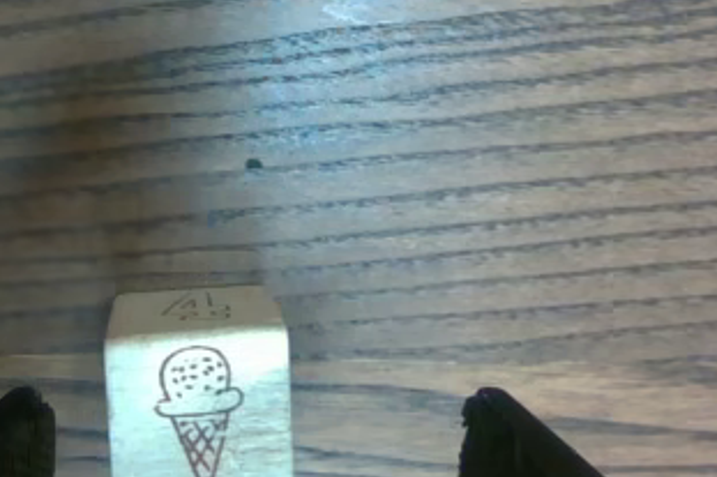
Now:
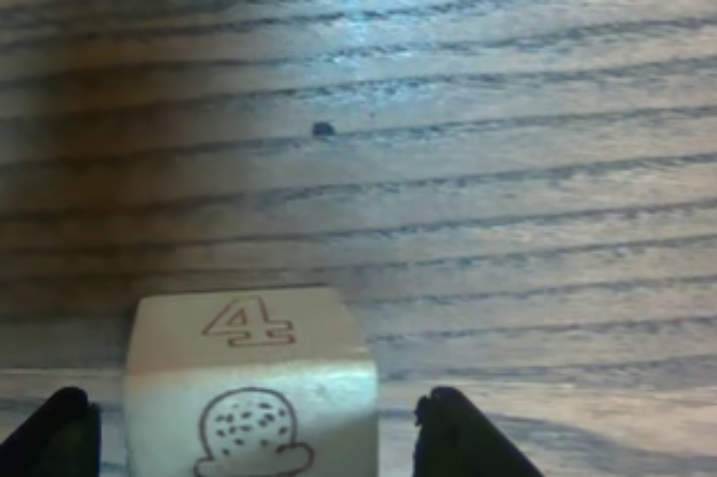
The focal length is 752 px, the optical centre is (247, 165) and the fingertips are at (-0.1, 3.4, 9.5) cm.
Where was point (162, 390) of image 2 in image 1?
[132, 349]
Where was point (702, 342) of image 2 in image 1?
[551, 326]
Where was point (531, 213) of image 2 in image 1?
[415, 226]
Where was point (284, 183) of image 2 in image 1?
[225, 205]
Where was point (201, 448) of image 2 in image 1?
[161, 392]
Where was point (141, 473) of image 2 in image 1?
[116, 412]
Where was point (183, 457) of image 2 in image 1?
[147, 399]
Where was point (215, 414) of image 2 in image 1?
[171, 366]
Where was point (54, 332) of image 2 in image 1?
[49, 324]
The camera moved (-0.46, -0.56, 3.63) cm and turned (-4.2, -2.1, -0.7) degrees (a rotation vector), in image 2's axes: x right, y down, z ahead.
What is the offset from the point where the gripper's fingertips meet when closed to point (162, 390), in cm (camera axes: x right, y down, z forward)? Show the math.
Match in image 1: (132, 349)
Lens distortion: small
Without the rotation = (132, 349) rotated by (4.2, 2.1, 0.7) degrees = (160, 290)
Shift in y = 290 − 390 = -100 px
Pixels from centre = 290 − 165 = 125 px
Depth = (focal length × move down − pixels from centre × move ahead) ÷ shift = (752 × (-0.56) − 125 × 3.63) ÷ (-100) = (-421.12 − 453.75) ÷ (-100) = -874.87 ÷ (-100) = 8.7 cm
Right of the camera = (x − centre x) × depth ÷ focal length = (162 − 247) × 8.7 ÷ 752 = -1.0 cm
Down from the camera = (y − centre y) × depth ÷ focal length = (390 − 165) × 8.7 ÷ 752 = 2.6 cm
From the fingertips = (right, down, depth) − fingertips = (-1.0, 2.6, 8.7) − (-0.1, 3.4, 9.5) = (-0.9, -0.8, -0.8) cm
If I closed now, would that point be between the fingertips? yes
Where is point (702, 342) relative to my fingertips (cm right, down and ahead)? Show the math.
Match in image 1: (551, 326)
Lens distortion: small
Without the rotation = (551, 326) rotated by (4.2, 2.1, 0.7) degrees = (578, 275)
Shift in x = 578 − 702 = -124 px
Pixels from centre = 578 − 247 = 331 px
Depth = (focal length × move right − pixels from centre × move ahead) ÷ shift = (752 × (-0.46) − 331 × 3.63) ÷ (-124) = (-345.92 − 1201.53) ÷ (-124) = -1547.45 ÷ (-124) = 12.5 cm
Right of the camera = (x − centre x) × depth ÷ focal length = (702 − 247) × 12.5 ÷ 752 = 7.6 cm
Down from the camera = (y − centre y) × depth ÷ focal length = (342 − 165) × 12.5 ÷ 752 = 2.9 cm
From the fingertips = (right, down, depth) − fingertips = (7.6, 2.9, 12.5) − (-0.1, 3.4, 9.5) = (7.7, -0.5, 3.0) cm
If I closed now, would that point be between the fingertips? no
